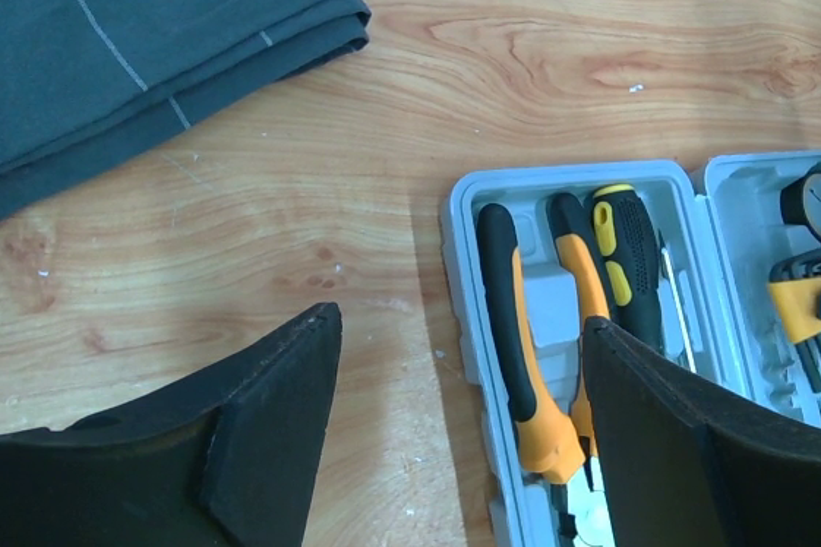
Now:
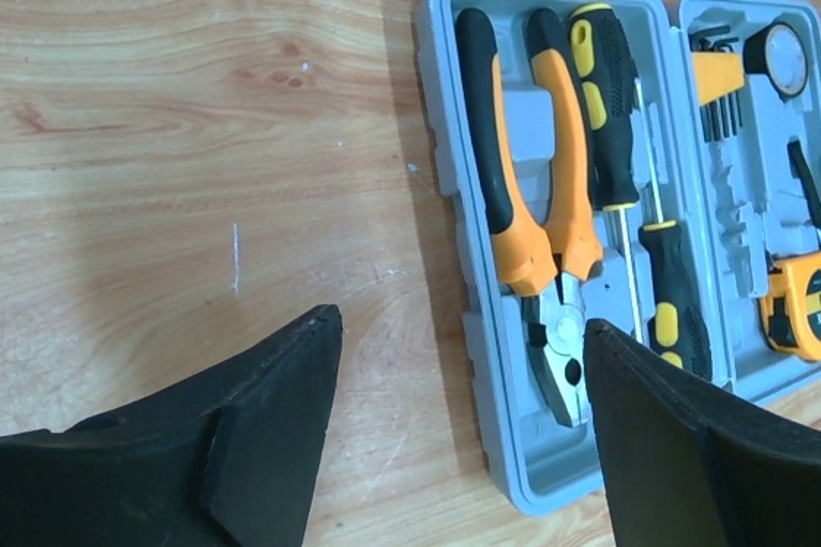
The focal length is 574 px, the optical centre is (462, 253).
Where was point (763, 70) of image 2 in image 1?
[801, 221]
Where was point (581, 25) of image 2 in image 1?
[602, 207]
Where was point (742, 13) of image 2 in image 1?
[773, 169]
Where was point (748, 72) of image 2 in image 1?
[786, 223]
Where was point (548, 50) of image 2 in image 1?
[569, 234]
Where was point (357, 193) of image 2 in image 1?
[385, 384]
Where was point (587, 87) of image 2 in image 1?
[610, 265]
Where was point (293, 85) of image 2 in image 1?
[326, 287]
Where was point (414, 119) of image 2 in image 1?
[441, 306]
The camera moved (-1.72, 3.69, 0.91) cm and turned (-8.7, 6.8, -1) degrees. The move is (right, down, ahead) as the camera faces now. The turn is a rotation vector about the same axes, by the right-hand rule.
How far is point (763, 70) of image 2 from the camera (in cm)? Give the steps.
Match in image 1: (801, 221)
Lens distortion: small
Without the rotation = (801, 221) rotated by (8.7, -6.8, 1) degrees = (721, 142)
Parallax in y = 142 − 70 = 72 px
Pixels from centre = 142 − 253 = -111 px
Depth = (focal length × move down − pixels from centre × move ahead) ÷ parallax = (574 × 3.69 − (-111) × 0.91) ÷ 72 = (2118.06 − (-101.01)) ÷ 72 = 2219.07 ÷ 72 = 30.8 cm
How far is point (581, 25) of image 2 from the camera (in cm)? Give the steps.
Match in image 1: (602, 207)
Lens distortion: small
Without the rotation = (602, 207) rotated by (8.7, -6.8, 1) degrees = (535, 121)
Parallax in y = 121 − 25 = 96 px
Pixels from centre = 121 − 253 = -132 px
Depth = (focal length × move down − pixels from centre × move ahead) ÷ parallax = (574 × 3.69 − (-132) × 0.91) ÷ 96 = (2118.06 − (-120.12)) ÷ 96 = 2238.18 ÷ 96 = 23.3 cm
